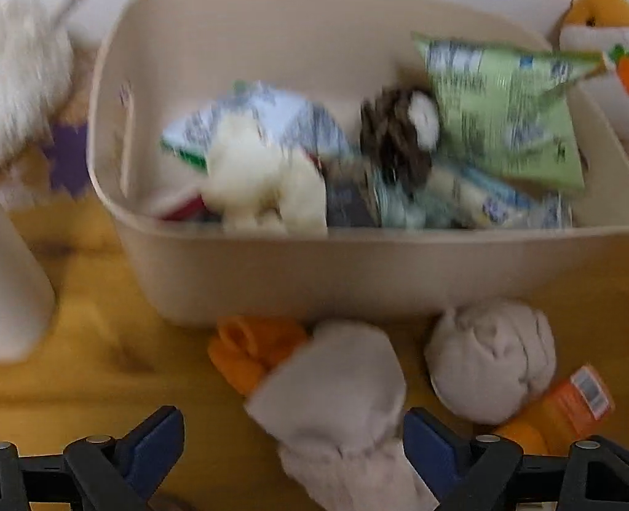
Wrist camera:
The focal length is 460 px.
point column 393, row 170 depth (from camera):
10 inches
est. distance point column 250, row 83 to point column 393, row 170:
5 inches
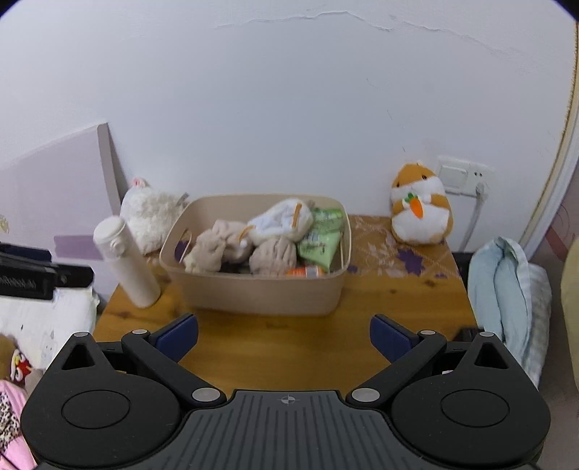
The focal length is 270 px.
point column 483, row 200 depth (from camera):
21 inches
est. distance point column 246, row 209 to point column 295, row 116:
8 inches
